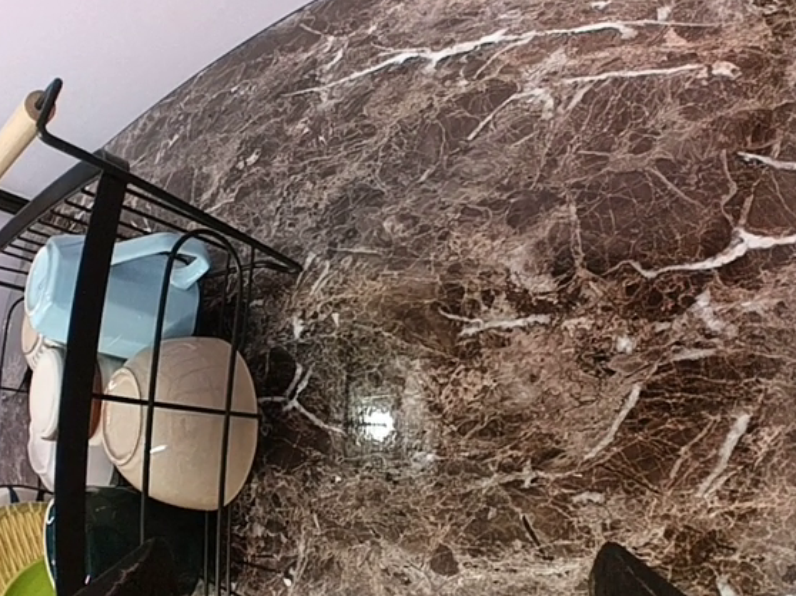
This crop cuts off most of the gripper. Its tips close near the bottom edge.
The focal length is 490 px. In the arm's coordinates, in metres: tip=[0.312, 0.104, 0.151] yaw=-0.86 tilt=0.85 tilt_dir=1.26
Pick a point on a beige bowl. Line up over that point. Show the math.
Beige bowl: at (187, 439)
Spot straight below the gripper: (541, 503)
Error right in the picture ~ -0.170 m
Error up in the picture ~ 0.031 m
Picture right, in the arm's axes = (cos(yaw), sin(yaw)) = (cos(-0.86), sin(-0.86)) = (0.652, -0.758)
Picture up, in the arm's axes = (-sin(yaw), cos(yaw)) = (0.758, 0.652)
Move = error right * picture right + error up * picture up = -0.170 * (0.652, -0.758) + 0.031 * (0.758, 0.652) = (-0.087, 0.149) m
Target = tip + move = (0.312, 0.104) + (-0.087, 0.149) = (0.225, 0.253) m
Length of the move = sqrt((-0.087)**2 + 0.149**2) = 0.173 m
Lined up before moving (within 0.02 m)? 0.173 >= 0.02, so no
